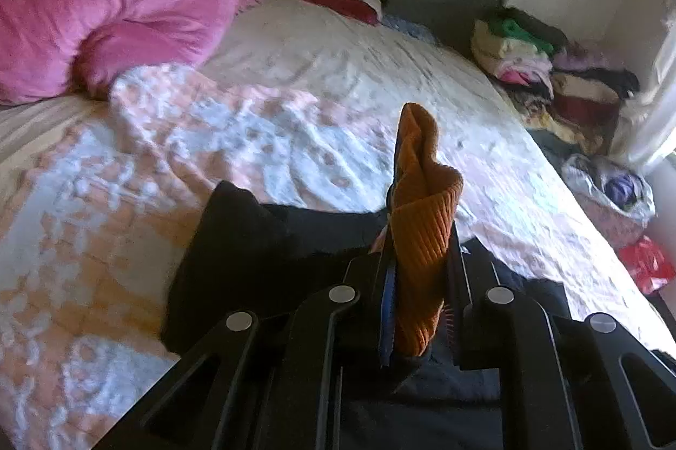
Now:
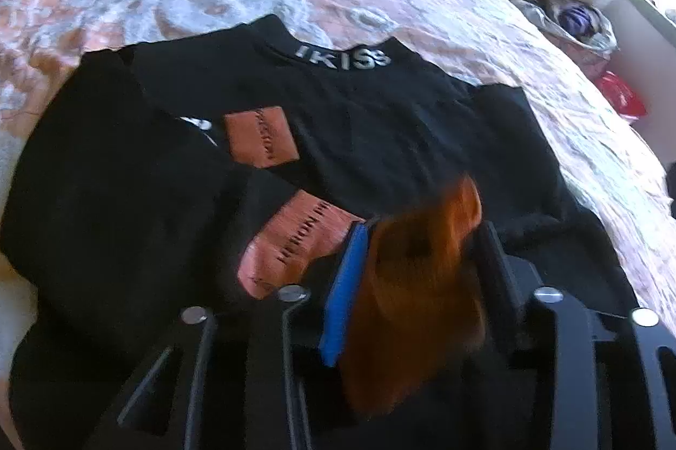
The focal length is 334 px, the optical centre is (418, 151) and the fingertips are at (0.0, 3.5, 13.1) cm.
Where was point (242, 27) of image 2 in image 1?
[370, 215]
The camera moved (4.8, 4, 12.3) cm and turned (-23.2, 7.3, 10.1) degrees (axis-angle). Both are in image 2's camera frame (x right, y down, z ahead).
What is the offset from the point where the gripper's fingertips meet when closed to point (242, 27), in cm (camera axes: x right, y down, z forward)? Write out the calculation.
In image 1: (370, 215)
Lens distortion: too large to triangulate
Depth by eye ~ 23.8 cm
Right of the camera ~ -14.9 cm
Down from the camera ~ -10.5 cm
Offset = (right, down, depth) - fingertips = (-14.9, -10.5, 23.8) - (0.0, 3.5, 13.1) = (-14.9, -14.0, 10.7) cm
Is that point where the fingertips would close? no
